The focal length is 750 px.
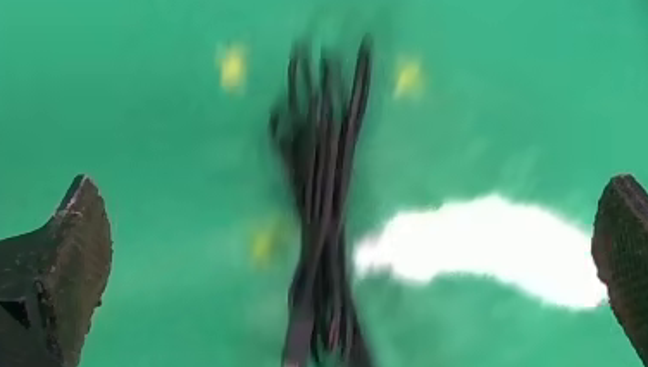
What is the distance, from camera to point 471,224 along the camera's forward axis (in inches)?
10.86

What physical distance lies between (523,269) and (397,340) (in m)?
0.054

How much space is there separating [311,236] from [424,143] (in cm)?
5.8

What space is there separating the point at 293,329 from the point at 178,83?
0.098 meters

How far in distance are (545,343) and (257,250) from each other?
0.347 feet

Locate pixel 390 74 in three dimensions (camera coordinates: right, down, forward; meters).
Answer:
(0.025, -0.042, 0.289)

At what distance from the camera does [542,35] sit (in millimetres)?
305

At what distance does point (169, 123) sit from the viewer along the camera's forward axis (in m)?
0.269

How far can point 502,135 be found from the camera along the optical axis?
28.9 cm

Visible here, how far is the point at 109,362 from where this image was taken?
0.242m

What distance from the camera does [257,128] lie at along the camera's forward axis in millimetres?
274

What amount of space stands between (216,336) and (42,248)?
0.455 ft

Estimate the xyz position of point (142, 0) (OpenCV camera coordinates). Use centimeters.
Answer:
(-7.0, -7.0, 28.2)

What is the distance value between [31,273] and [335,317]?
0.498ft

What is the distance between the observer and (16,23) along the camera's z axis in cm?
27.1

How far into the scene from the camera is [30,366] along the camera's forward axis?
9.0 cm

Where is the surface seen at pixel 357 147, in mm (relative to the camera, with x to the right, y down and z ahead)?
(12, -14, 278)

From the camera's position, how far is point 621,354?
27.1cm
